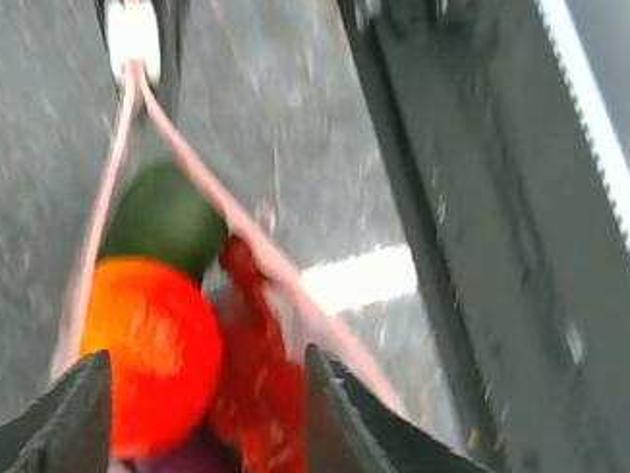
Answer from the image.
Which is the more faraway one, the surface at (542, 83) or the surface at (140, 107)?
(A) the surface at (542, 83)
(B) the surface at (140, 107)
A
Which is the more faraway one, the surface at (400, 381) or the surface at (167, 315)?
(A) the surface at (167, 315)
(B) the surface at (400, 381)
B
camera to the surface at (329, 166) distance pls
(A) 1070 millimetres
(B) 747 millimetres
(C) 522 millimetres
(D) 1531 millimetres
C
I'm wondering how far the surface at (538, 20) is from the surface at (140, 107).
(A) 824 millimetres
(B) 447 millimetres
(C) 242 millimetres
B
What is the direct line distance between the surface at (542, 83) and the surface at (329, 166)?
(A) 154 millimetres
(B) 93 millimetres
A
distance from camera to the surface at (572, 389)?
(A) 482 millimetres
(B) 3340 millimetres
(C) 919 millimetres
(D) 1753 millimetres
A
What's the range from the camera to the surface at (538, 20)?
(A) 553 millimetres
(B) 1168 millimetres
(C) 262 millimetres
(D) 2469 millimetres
A
